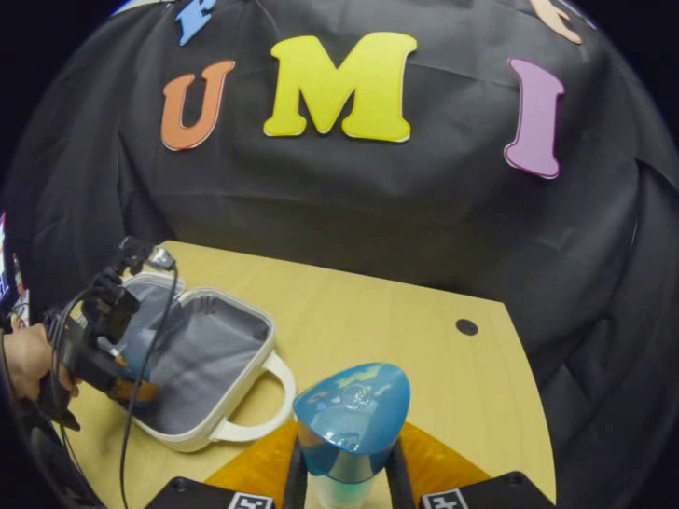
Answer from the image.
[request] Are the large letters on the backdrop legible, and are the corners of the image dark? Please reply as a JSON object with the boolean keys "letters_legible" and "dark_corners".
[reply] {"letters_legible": true, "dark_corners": true}
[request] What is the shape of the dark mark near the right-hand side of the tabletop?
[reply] Round, like a disc
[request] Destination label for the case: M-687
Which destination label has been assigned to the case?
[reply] M-687
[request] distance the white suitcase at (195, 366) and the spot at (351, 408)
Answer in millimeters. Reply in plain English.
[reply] I'd say 428 mm.
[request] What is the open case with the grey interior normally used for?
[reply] Storing and carrying belongings
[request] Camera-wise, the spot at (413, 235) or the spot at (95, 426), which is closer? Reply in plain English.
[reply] I'd say the spot at (95, 426).
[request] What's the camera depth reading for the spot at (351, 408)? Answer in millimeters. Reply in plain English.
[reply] It's about 89 mm away.
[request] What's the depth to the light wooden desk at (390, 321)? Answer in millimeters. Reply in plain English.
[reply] 621 mm, roughly.
